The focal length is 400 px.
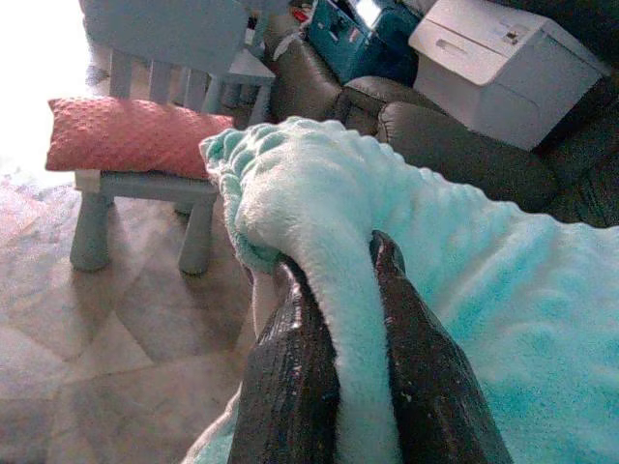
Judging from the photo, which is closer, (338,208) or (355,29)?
(338,208)

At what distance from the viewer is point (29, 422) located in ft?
2.532

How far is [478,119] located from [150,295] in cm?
101.3

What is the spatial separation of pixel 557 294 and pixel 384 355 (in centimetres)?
8.7

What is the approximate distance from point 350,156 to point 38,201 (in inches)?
51.56

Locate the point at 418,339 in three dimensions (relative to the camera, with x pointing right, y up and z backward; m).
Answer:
(0.016, -0.017, -0.062)

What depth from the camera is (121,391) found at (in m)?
0.862

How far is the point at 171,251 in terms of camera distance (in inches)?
46.58

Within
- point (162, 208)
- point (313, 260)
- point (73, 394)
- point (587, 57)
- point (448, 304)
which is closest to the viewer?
point (313, 260)

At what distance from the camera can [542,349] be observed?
0.101m

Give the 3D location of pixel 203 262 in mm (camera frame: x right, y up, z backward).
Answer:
(-323, -90, -1141)

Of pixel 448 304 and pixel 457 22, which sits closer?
pixel 448 304

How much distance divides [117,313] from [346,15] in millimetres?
1251

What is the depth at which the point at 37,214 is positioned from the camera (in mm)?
1108

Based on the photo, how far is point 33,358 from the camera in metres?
0.848

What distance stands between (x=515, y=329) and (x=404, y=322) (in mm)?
62

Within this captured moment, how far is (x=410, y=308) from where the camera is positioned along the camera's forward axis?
67mm

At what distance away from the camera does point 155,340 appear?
0.971 m

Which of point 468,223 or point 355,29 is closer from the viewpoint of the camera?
point 468,223

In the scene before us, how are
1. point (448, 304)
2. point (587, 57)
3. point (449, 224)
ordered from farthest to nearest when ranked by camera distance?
point (587, 57), point (449, 224), point (448, 304)

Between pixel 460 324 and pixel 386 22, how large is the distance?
130.1cm

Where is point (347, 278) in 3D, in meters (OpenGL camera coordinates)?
(0.006, -0.008, -0.067)

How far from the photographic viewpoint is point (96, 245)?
0.998m
